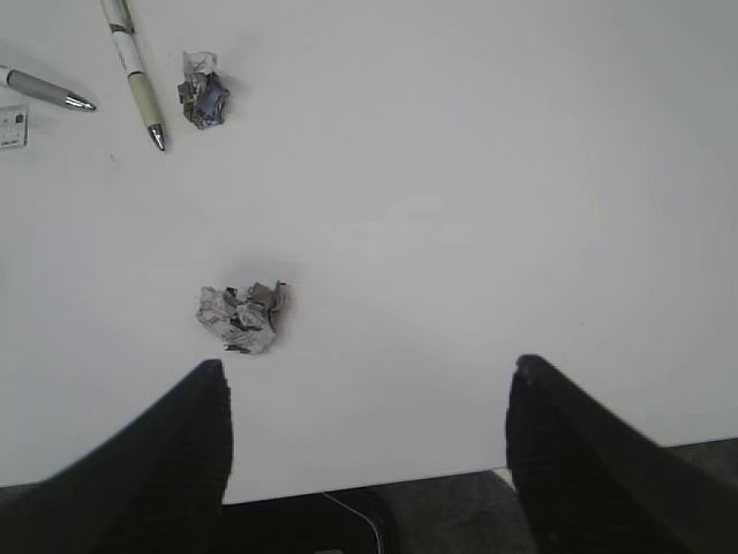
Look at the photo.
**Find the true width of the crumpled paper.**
The crumpled paper: about 4.4 cm.

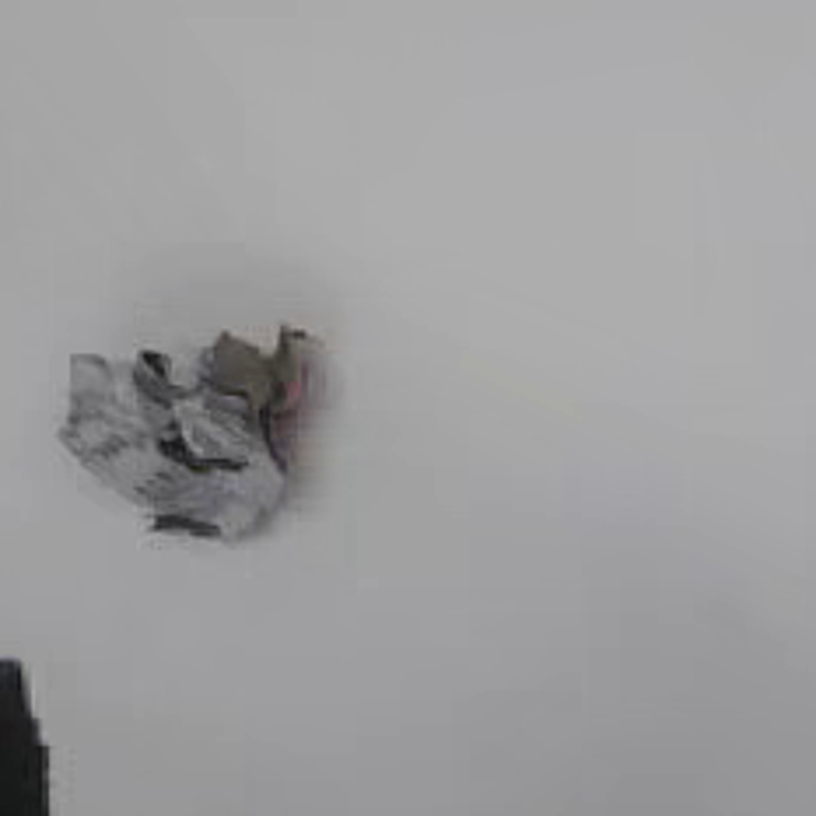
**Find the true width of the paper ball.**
The paper ball: about 4.8 cm.

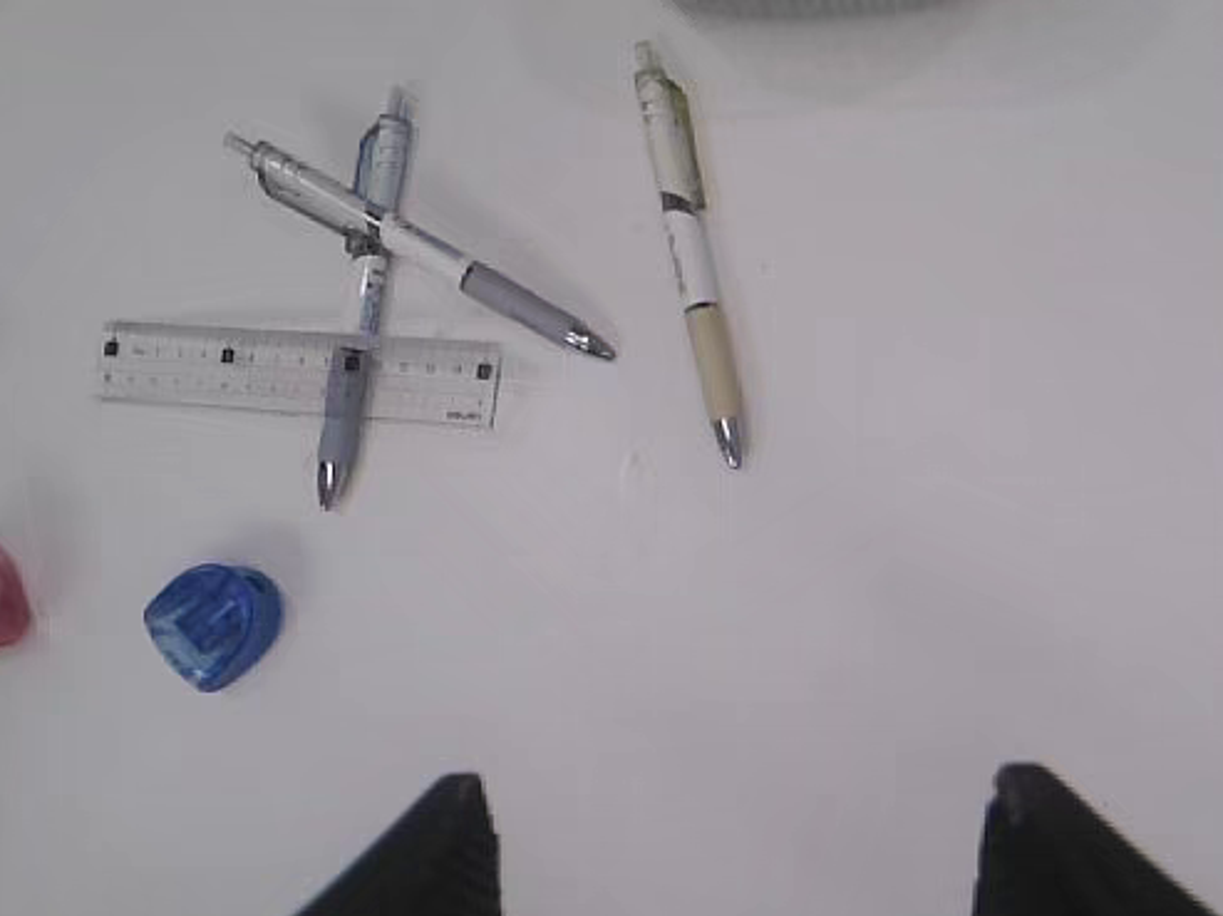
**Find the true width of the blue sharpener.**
The blue sharpener: about 4.3 cm.

